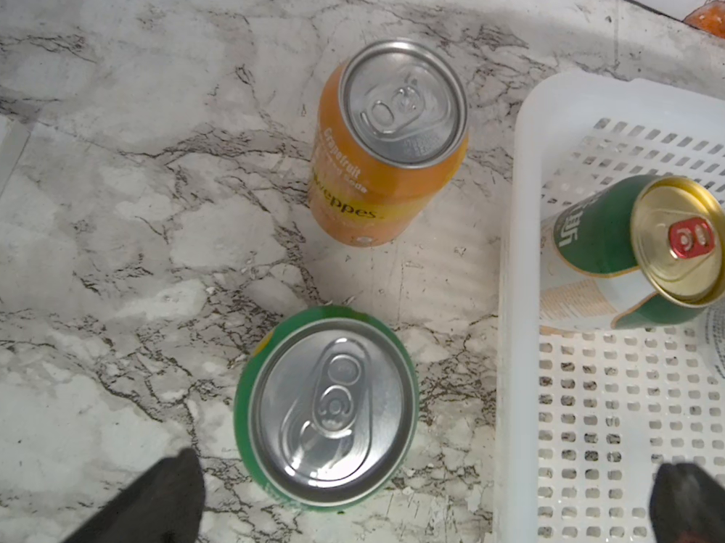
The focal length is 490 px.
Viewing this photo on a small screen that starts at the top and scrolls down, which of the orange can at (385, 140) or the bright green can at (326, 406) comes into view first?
the orange can
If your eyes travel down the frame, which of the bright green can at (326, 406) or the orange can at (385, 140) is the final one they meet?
the bright green can
